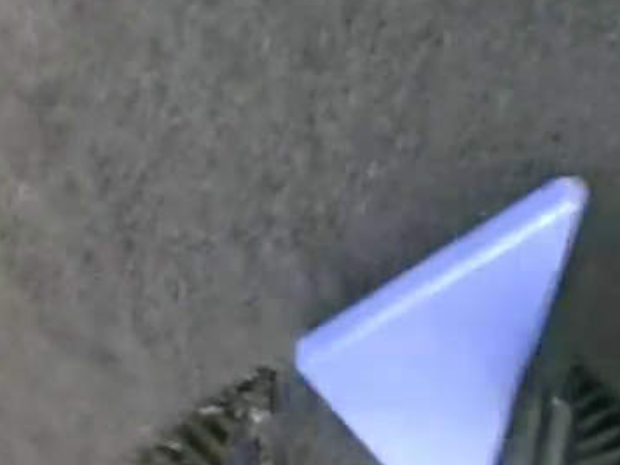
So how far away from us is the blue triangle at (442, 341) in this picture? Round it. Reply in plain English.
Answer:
12cm, roughly.
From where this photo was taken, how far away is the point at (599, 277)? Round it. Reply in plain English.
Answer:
Close to 12cm.
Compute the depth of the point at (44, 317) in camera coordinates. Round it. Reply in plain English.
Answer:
About 13cm.
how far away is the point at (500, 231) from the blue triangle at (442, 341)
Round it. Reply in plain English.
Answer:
Approximately 2cm.
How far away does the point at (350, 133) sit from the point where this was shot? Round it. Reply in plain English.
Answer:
Approximately 11cm.
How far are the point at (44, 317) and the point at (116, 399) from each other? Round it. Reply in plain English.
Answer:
Estimated: 2cm.
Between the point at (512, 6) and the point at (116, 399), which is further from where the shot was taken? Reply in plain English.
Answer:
The point at (116, 399), by depth.
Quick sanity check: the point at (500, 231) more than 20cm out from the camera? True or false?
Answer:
false
